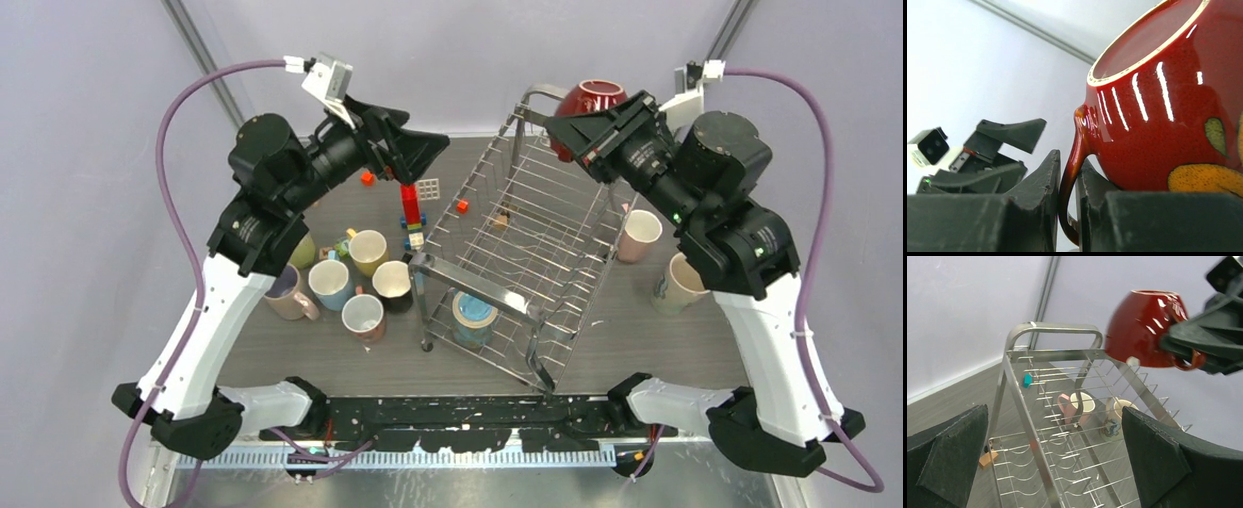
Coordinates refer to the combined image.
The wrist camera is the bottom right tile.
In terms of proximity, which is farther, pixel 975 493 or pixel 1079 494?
pixel 1079 494

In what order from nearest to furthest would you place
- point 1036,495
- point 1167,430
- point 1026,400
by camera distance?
point 1167,430 < point 1036,495 < point 1026,400

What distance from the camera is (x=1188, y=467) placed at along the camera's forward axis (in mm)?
78

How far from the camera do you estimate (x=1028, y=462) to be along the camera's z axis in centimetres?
64.3

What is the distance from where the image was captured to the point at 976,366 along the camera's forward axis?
83.1cm

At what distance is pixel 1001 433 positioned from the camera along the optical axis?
682 millimetres

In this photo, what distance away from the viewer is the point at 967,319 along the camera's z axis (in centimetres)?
68.0

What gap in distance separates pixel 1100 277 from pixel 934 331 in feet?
1.82

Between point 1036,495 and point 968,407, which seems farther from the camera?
point 968,407

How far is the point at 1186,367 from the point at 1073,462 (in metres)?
0.52

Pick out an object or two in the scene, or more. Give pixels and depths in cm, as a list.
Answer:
- dark red mug (1140, 327): 27.5 cm
- wooden block (988, 458): 58.8 cm

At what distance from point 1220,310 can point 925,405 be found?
2.451 feet

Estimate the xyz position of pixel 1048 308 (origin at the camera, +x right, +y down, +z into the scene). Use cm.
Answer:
(-11.2, -30.9, 94.5)

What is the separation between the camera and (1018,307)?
0.84 m

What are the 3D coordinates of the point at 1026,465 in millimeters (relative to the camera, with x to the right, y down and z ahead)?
(-138, 237, 636)

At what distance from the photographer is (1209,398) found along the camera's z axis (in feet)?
2.46

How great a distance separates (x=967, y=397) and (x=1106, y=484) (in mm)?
521

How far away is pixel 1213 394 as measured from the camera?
0.74 metres
